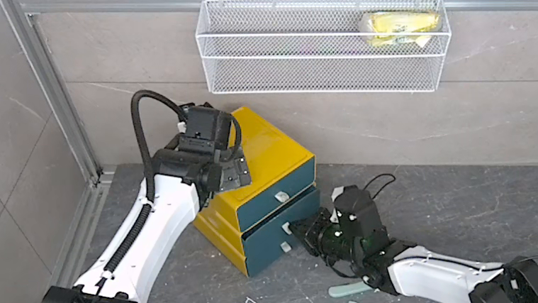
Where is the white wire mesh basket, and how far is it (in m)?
(360, 45), 0.912 m
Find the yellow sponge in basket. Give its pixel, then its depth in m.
(387, 28), 0.865 m
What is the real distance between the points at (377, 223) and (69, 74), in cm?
73.4
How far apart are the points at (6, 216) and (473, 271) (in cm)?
82.1
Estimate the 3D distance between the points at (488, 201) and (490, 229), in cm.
8.4
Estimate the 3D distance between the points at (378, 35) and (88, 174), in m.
0.78
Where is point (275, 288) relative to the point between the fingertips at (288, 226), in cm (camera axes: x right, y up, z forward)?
-2.9, -12.3, 4.1
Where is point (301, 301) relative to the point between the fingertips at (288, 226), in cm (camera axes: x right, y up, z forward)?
2.4, -14.6, 2.5
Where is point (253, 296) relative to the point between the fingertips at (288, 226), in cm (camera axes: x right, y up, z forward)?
-7.1, -13.8, 3.0
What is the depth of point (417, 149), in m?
1.23
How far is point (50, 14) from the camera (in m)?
0.97
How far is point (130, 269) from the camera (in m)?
0.53
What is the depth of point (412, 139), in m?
1.21
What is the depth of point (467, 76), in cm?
107.5
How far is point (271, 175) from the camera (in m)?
0.91
